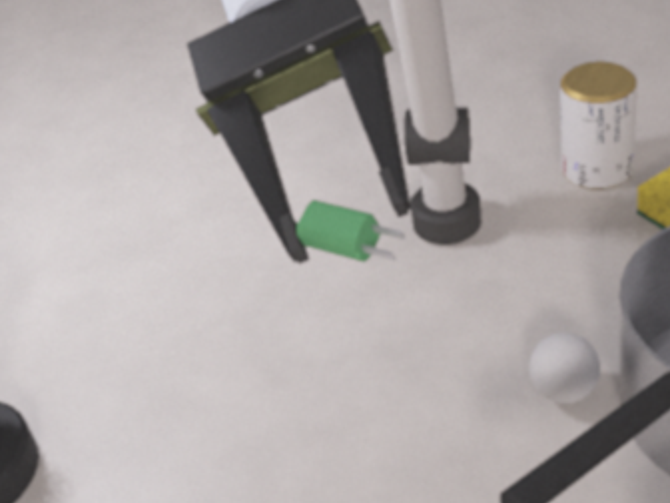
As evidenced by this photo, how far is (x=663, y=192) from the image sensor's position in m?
0.972

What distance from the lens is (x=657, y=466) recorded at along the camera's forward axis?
780 millimetres

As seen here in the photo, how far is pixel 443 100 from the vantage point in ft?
2.969

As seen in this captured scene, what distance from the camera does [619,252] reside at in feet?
3.181

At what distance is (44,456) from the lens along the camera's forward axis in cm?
88.8

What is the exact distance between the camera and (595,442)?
0.645 m

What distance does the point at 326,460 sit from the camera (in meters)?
0.837

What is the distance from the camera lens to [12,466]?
0.841 metres

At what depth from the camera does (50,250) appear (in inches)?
43.49
